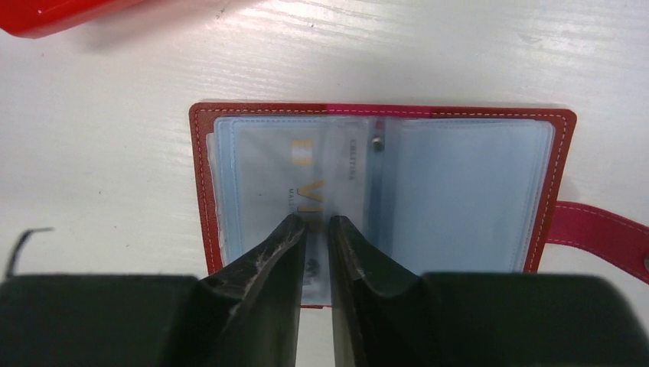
- What's the camera depth reading for the spot at pixel (366,206)?
Options: 0.310 m | 0.155 m
- 0.155 m
- Tell me the distance from the viewpoint to the spot at pixel (42,56).
Options: 0.070 m | 0.139 m
- 0.139 m
- How far away does the spot at pixel (186,47) sit from the point where this was shot?
Options: 0.206 m | 0.135 m
- 0.135 m
- What's the camera's distance to the spot at pixel (298,113)?
Options: 0.142 m | 0.053 m | 0.087 m | 0.033 m
- 0.142 m
